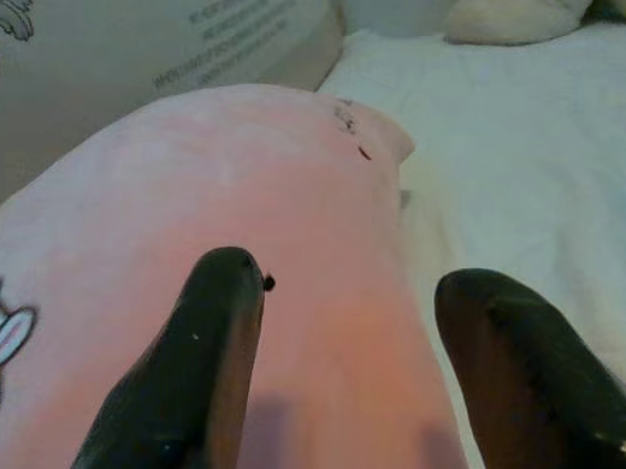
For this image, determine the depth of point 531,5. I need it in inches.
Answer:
I'd say 34.9 inches.
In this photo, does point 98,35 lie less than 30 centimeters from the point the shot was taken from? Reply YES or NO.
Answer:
NO
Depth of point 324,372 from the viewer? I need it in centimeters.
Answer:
Looks like 14.5 centimeters.
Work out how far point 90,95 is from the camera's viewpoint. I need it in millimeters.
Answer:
I'd estimate 408 millimeters.
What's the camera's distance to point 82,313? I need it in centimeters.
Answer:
Estimated at 15.5 centimeters.
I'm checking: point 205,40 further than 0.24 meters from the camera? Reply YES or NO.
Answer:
YES
